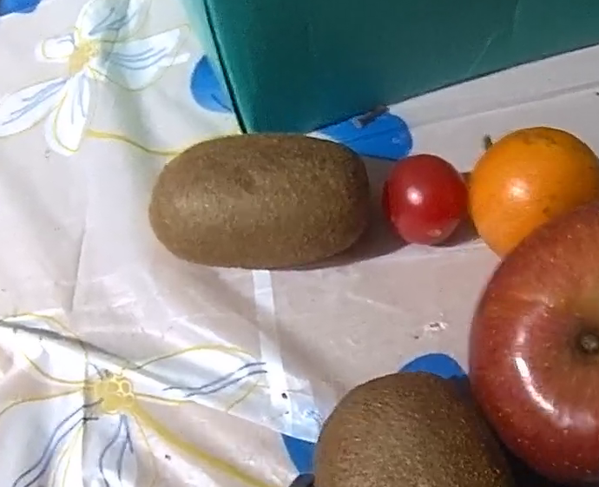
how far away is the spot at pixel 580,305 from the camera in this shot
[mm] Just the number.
125
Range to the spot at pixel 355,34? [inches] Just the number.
8.1
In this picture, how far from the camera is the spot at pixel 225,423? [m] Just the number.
0.177
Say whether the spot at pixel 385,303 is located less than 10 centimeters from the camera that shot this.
no
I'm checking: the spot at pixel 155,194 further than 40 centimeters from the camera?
no
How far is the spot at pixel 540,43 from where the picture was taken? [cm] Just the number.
23.5
